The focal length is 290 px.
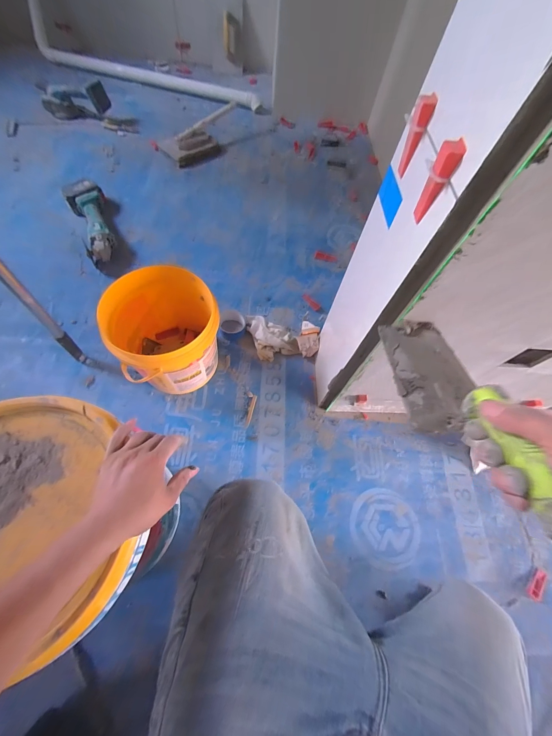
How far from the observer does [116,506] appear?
0.314 metres

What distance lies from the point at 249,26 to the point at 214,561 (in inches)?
91.11

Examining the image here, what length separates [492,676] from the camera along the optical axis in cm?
36.1

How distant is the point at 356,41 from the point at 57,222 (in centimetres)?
144.5

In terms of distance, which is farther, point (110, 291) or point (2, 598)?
point (110, 291)

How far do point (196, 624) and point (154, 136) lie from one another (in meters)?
1.725

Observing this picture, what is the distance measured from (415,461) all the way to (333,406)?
0.250 meters

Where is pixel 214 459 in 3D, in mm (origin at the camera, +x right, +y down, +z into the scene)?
(-151, 223, 706)

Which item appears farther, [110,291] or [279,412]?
[279,412]

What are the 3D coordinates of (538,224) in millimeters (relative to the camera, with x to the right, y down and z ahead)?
(250, -137, 275)

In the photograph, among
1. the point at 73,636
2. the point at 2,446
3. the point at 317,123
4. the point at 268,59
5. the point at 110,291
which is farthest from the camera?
the point at 268,59

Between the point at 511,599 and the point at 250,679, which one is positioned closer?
the point at 250,679

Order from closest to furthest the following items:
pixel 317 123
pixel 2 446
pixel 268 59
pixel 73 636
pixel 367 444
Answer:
pixel 73 636
pixel 2 446
pixel 367 444
pixel 317 123
pixel 268 59

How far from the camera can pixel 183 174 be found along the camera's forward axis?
1187 mm

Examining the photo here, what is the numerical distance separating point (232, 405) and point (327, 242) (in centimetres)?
72.2

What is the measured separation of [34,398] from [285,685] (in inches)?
18.42

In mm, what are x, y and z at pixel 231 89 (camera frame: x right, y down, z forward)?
(-227, -1423, 1472)

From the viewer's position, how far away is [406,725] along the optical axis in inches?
13.06

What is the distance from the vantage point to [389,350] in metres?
0.391

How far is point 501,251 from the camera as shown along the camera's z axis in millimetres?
303

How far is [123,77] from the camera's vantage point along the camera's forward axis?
147.7cm

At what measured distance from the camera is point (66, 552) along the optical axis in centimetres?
28.3

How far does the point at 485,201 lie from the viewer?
0.886ft
